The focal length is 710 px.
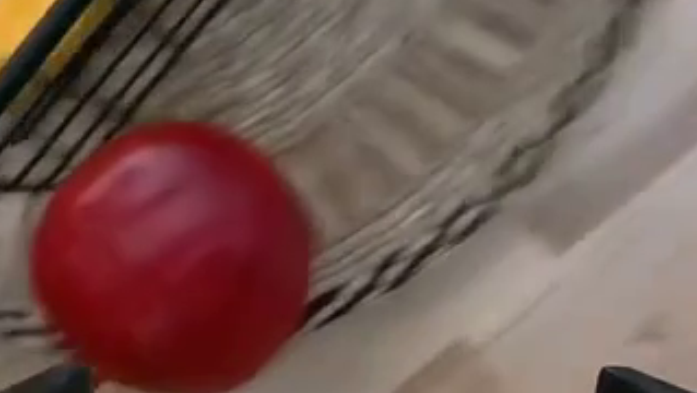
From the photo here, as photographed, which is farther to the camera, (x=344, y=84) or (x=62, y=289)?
(x=344, y=84)

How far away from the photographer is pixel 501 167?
24.1cm

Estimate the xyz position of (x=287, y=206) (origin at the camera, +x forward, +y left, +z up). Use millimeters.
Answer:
(199, 17, -3)

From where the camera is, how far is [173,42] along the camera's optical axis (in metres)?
0.252

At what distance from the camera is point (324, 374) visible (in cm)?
24.0

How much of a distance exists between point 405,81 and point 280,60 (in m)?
0.043

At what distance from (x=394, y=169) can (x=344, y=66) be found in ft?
0.129

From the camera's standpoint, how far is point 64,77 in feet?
0.827

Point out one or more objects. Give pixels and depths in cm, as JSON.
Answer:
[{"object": "red apple", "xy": [173, 254], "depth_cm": 17.9}]

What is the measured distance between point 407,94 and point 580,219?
0.071 m

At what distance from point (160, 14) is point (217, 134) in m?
0.079

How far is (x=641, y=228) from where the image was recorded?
24.3 centimetres

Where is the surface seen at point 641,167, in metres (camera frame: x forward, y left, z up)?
(0.242, -0.095, 0.009)

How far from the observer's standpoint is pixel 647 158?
0.242m

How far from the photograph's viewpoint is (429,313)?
0.779 ft

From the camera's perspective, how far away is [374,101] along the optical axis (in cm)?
24.7

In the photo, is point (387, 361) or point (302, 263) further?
point (387, 361)
